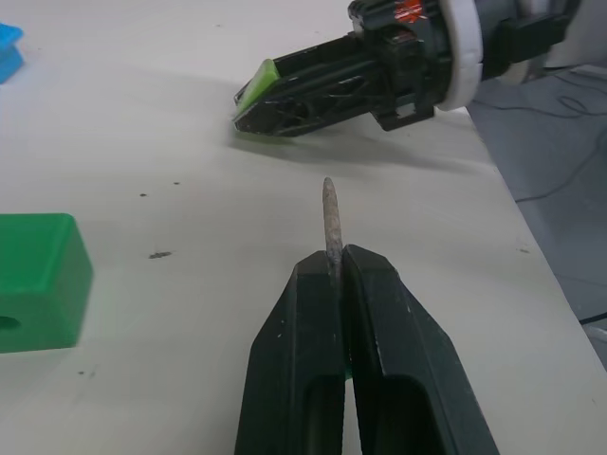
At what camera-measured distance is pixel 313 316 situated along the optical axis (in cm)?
6.8

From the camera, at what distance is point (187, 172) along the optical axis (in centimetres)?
17.3

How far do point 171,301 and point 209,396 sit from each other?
35 mm

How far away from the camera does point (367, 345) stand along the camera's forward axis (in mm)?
65

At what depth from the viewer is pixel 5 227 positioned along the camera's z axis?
0.333 ft

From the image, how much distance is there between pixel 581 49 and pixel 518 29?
51mm

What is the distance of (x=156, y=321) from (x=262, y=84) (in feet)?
0.392

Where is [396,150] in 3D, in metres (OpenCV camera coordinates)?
(0.053, -0.044, 0.217)

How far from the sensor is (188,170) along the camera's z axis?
175 millimetres

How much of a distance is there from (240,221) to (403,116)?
10.1cm

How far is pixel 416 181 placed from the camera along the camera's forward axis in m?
0.198

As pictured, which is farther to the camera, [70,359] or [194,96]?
[194,96]

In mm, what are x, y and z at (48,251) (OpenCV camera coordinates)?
(-68, 7, 99)

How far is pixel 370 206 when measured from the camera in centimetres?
17.6

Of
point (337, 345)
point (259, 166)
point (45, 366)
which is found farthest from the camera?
point (259, 166)

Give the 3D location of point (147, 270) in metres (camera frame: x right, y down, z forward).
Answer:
(-0.056, 0.016, 0.132)

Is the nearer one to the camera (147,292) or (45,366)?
(45,366)

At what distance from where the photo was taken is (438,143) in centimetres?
23.1

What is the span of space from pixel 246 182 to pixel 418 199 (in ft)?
0.279

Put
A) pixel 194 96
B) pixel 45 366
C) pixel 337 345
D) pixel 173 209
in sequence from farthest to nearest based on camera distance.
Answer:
1. pixel 194 96
2. pixel 173 209
3. pixel 45 366
4. pixel 337 345

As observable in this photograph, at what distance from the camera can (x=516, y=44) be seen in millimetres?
162

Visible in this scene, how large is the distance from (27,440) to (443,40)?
0.202 m
